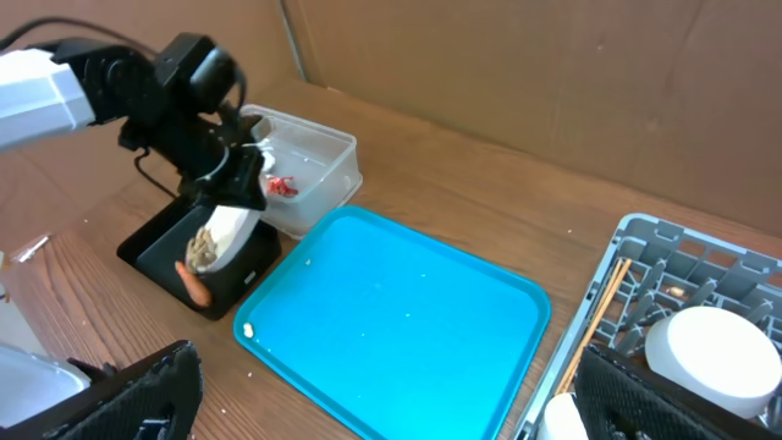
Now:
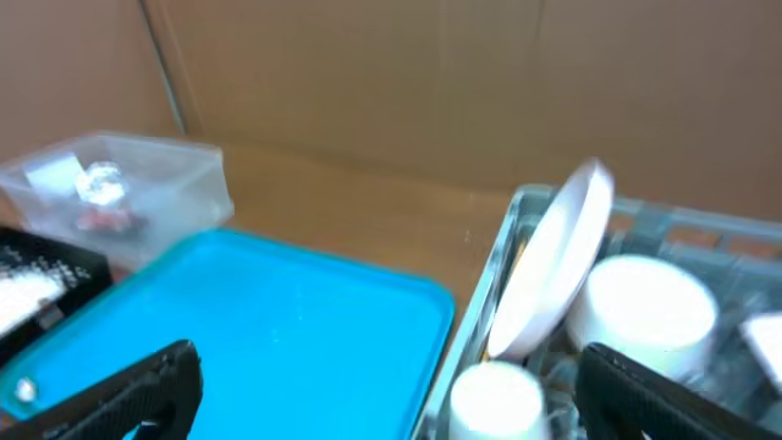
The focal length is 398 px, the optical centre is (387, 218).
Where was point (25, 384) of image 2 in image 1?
[247, 327]
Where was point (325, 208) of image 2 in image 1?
[441, 186]
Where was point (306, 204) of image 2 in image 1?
[423, 179]
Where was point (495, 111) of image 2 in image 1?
[618, 111]
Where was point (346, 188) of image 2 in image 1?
[459, 163]
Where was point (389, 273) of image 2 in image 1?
[497, 267]
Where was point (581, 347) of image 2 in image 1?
[653, 373]
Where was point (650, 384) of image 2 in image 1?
on the gripper
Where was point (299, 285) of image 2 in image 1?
[423, 268]
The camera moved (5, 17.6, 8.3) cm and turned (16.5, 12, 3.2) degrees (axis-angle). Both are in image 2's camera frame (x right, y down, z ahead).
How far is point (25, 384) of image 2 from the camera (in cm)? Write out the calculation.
Same point in image 1: (247, 327)
Lens distortion: small
With the camera's turn undone = (247, 327) rotated by (-16.5, -12, -3.2) degrees = (125, 501)
Parallax in y = 501 − 384 = 117 px
Pixels from centre = 501 − 218 = 283 px
Depth = (focal length × move down − pixels from centre × move ahead) / parallax = (398 × 17.6 − 283 × 8.3) / 117 = (7004.8 − 2348.9) / 117 = 4655.9 / 117 = 39.8 cm
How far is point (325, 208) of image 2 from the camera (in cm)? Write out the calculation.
Same point in image 1: (441, 186)
Lens distortion: small
With the camera's turn undone = (441, 186) rotated by (-16.5, -12, -3.2) degrees = (358, 301)
Parallax in y = 301 − 208 = 93 px
Pixels from centre = 301 − 218 = 83 px
Depth = (focal length × move down − pixels from centre × move ahead) / parallax = (398 × 17.6 − 83 × 8.3) / 93 = (7004.8 − 688.9) / 93 = 6315.9 / 93 = 67.9 cm
